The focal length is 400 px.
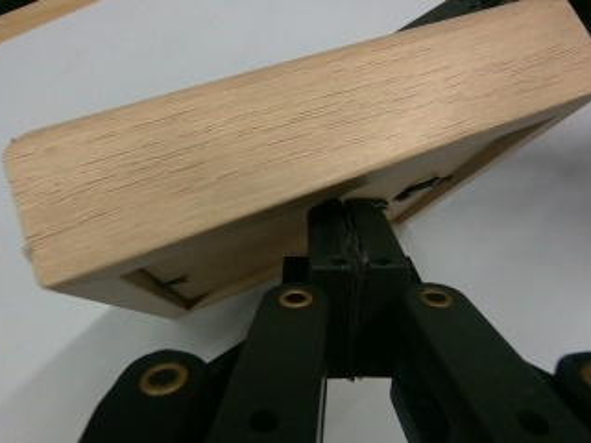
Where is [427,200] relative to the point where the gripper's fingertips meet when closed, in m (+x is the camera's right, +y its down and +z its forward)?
(0.045, -0.017, 0.058)

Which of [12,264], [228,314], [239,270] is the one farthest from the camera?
[12,264]

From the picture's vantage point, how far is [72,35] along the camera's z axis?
0.33 meters

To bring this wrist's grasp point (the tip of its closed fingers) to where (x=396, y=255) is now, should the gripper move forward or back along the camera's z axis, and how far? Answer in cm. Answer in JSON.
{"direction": "back", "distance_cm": 3.9}

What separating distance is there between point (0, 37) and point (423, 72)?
1.418 ft

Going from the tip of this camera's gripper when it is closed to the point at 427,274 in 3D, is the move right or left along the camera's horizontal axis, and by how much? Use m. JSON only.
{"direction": "right", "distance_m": 0.049}

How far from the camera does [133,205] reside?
0.07m

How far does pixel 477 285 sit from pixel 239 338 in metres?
0.11

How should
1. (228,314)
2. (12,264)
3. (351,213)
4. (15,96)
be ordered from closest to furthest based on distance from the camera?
1. (351,213)
2. (228,314)
3. (12,264)
4. (15,96)

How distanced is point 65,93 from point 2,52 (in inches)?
3.42

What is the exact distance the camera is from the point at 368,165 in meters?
0.07

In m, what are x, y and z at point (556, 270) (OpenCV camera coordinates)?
(0.121, 0.023, 0.181)

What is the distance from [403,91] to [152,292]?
86 mm

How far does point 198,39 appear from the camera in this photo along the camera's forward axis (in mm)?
314

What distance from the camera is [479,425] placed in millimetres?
45

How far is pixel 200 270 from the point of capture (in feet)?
0.41

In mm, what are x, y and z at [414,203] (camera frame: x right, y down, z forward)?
(53, -8, 177)

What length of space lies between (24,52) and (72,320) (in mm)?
246

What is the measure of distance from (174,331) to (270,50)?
0.719ft

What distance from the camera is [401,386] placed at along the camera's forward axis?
7.5 cm

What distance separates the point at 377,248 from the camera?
75 mm

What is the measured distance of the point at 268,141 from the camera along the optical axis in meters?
0.07

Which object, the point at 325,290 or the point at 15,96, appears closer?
the point at 325,290

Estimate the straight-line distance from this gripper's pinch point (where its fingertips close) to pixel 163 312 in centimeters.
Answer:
7.7

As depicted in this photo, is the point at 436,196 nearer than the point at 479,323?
No

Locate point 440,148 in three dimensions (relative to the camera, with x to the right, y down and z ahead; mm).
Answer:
(28, -14, 78)

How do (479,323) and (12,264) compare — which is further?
(12,264)
